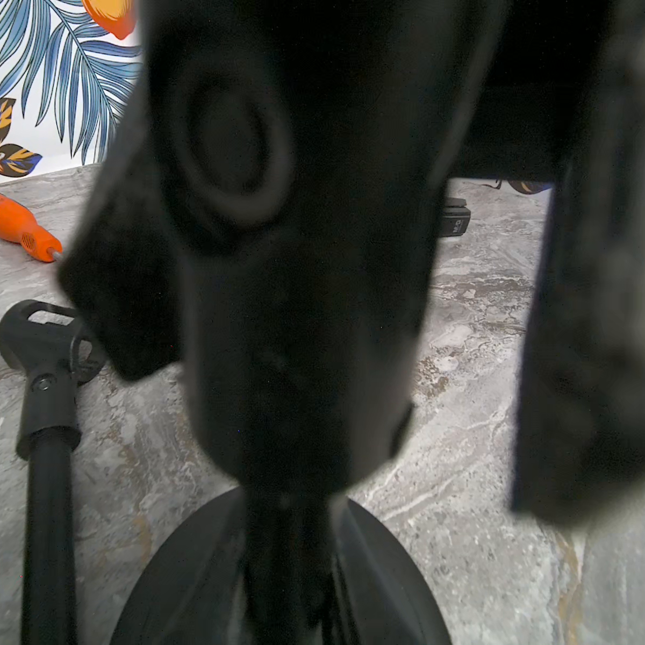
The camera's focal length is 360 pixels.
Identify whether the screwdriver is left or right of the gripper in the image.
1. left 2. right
1
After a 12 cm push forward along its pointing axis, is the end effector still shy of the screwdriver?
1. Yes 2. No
1
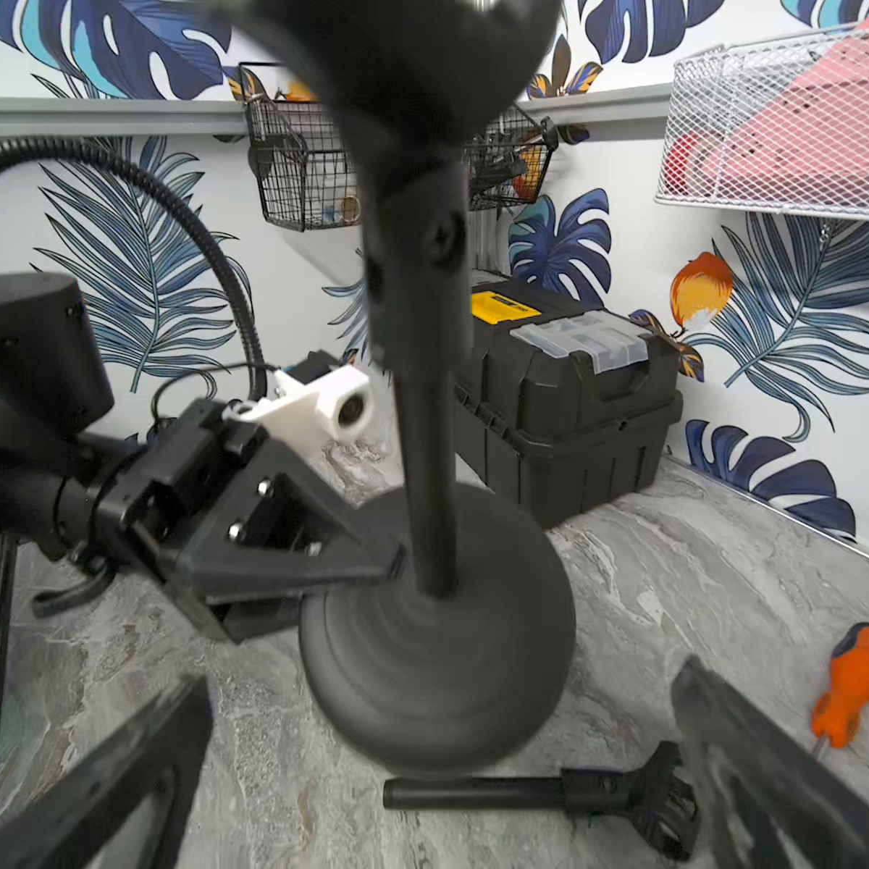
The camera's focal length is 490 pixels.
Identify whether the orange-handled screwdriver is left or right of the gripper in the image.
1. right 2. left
1
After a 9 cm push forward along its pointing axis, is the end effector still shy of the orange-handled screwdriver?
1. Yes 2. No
1
